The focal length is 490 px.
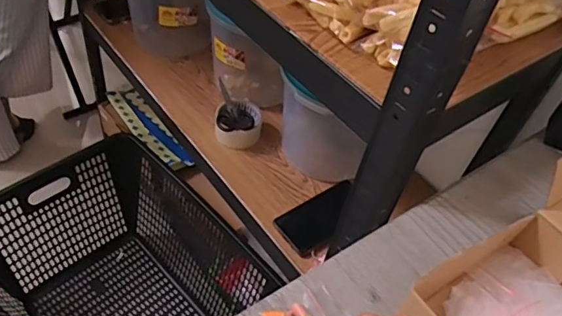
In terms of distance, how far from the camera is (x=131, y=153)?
1.193 metres

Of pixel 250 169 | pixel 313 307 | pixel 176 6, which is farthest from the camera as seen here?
pixel 176 6

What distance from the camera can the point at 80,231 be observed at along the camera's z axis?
4.087 feet

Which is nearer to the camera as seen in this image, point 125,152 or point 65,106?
point 125,152

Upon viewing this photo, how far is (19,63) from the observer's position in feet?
4.941

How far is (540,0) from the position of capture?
541 mm

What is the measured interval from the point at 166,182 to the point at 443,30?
0.945m

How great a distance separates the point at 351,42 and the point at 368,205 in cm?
17.2

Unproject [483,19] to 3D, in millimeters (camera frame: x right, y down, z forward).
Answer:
(152, -104, 381)

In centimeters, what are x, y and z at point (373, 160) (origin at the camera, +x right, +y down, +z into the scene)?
(9.4, 0.3, 50.6)

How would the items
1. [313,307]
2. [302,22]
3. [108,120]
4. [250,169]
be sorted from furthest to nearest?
[108,120] → [250,169] → [302,22] → [313,307]

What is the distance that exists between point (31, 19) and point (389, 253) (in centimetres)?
141.6

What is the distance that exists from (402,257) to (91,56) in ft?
3.961

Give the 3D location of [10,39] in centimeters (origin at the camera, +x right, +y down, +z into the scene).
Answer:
(-81.3, -35.5, 144.2)

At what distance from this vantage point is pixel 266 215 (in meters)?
0.827

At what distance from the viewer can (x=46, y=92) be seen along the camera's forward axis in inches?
65.36

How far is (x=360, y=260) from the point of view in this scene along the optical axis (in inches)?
17.97

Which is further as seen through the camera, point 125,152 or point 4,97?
point 4,97

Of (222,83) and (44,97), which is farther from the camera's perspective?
(44,97)

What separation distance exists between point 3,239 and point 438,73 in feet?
3.430

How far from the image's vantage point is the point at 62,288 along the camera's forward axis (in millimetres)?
1239

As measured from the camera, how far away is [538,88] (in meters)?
0.659

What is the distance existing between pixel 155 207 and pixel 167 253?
0.450ft
